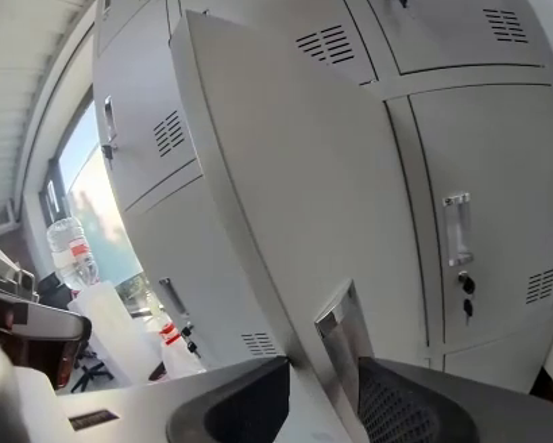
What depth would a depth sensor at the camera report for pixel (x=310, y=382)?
approx. 3.3 in
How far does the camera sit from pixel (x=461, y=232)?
approx. 8.5 in
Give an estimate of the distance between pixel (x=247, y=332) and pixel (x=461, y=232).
approx. 17.5 in
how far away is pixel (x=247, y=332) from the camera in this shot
approx. 15.9 in
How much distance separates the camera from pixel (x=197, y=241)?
approx. 15.4 in
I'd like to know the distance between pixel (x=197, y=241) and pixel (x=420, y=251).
approx. 15.1 in
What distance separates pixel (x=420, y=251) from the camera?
approx. 9.6 in
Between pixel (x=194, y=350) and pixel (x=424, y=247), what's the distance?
approx. 21.8 in
